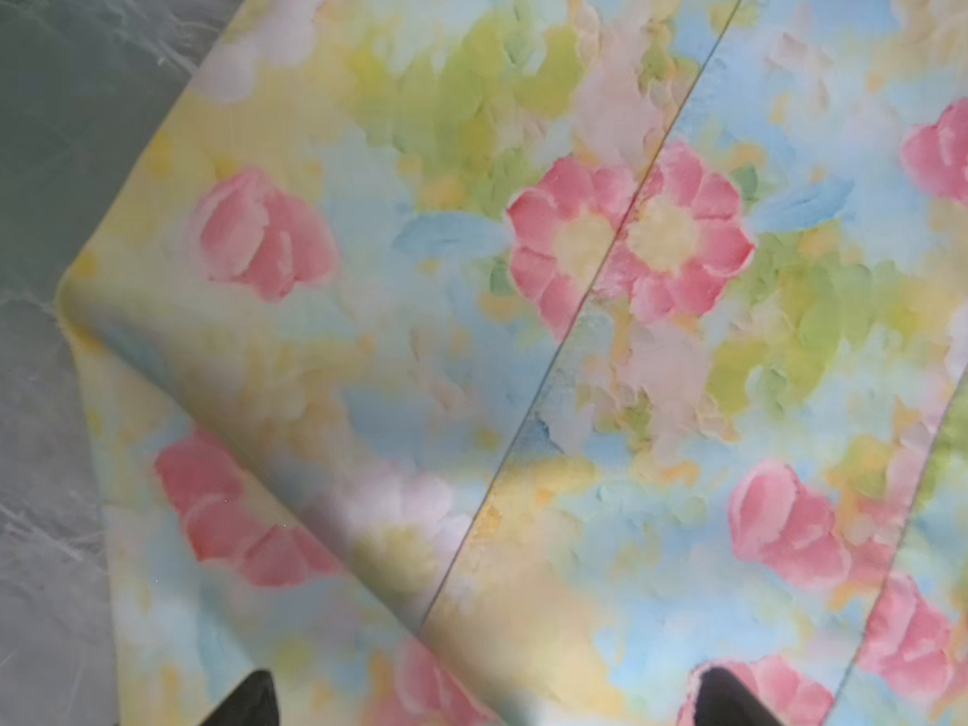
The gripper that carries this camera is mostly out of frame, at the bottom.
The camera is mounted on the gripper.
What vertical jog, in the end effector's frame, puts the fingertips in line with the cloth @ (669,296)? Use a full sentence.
The TCP, moving up or down in the gripper's frame to center on the cloth @ (669,296), needs to go 4.0cm up.
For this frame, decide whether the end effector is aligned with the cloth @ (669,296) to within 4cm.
no
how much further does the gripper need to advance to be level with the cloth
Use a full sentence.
The fingertips would draw even with the cloth after a forward move of 8.8cm.
